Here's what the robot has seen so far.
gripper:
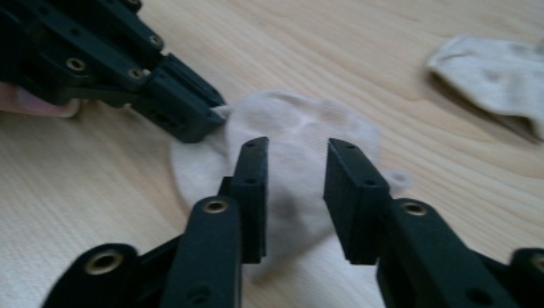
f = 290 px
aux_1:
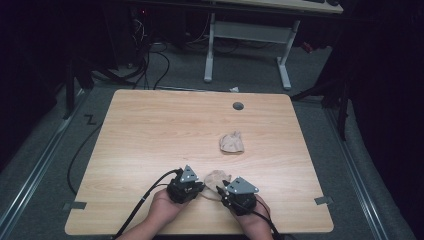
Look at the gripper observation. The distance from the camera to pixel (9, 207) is 12.9 cm.
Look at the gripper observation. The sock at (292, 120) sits 15.1 cm from the camera.
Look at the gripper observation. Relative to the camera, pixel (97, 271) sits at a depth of 5.5 cm.
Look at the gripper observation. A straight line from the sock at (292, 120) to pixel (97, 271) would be 11.3 cm long.
